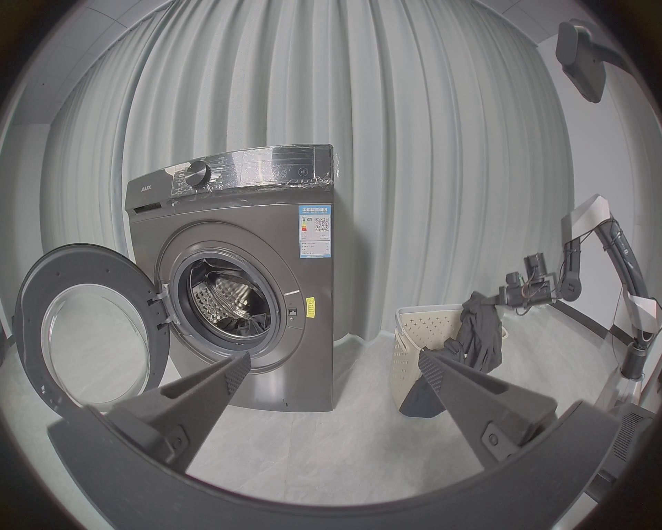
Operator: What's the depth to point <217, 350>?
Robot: The camera sees point <217, 350> at a depth of 459 mm.
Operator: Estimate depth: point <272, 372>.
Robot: Relative to the camera, point <272, 372> sits at a depth of 479 mm.
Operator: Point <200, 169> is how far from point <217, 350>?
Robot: Point <217, 350> and point <200, 169> sit about 496 mm from each other.
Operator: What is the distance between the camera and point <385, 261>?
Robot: Point <385, 261> lies at roughly 882 mm from the camera.
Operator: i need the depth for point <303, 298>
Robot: Seen from the camera, point <303, 298> lies at a depth of 414 mm.
